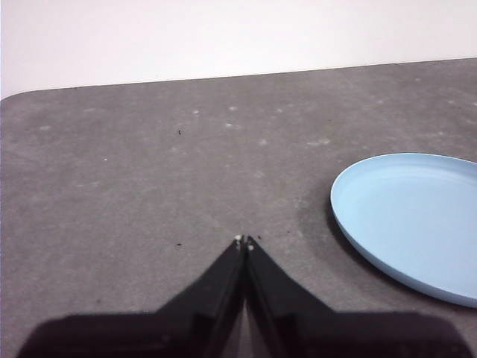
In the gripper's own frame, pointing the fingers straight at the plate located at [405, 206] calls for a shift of 16.0 cm right and 7.2 cm down.
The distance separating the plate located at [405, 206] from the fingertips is 26.1 cm.
